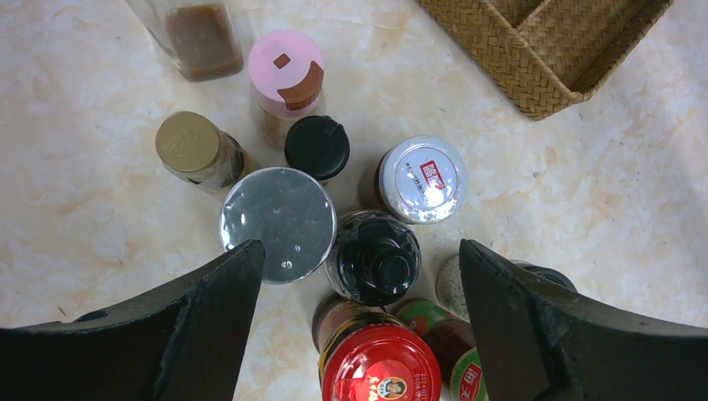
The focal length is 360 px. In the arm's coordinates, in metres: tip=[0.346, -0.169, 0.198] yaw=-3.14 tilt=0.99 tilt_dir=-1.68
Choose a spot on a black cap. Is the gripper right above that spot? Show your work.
Black cap: pixel (317, 146)
Going straight down, the gripper lands at: (340, 246)
Offset right in the image ≈ -0.015 m
Offset up in the image ≈ 0.061 m
Image right, in the arm's axes = (cos(yaw), sin(yaw)) = (cos(-3.14), sin(-3.14)) = (-1.000, -0.002)
Image up, in the arm's axes = (-sin(yaw), cos(yaw)) = (0.002, -1.000)
Move = offset right × image right + offset up × image up = -0.015 × (-1.000, -0.002) + 0.061 × (0.002, -1.000) = (0.015, -0.061) m
New position = tip + move = (0.346, -0.169) + (0.015, -0.061) = (0.361, -0.230) m
Distance to move = √(0.015² + (-0.061)²) = 0.063 m
Lined up (within 0.02 m)? 0.063 ≥ 0.02, so no
